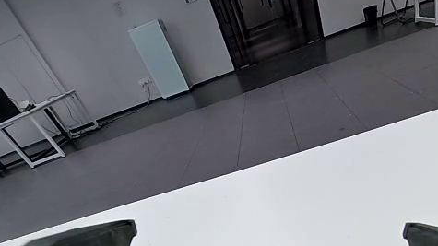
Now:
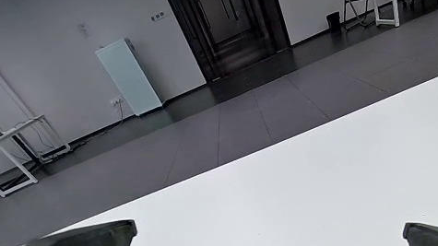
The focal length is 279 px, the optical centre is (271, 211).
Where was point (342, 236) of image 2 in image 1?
out of view
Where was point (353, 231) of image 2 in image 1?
out of view
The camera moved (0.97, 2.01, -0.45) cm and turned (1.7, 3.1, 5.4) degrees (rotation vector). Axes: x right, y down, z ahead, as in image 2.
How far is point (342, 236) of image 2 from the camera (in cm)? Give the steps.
Same point in image 1: out of view, so can't triangulate
Depth by eye ≈ 22.0 cm
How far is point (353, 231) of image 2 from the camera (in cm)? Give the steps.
Same point in image 1: out of view, so can't triangulate
Depth by eye ≈ 21.9 cm
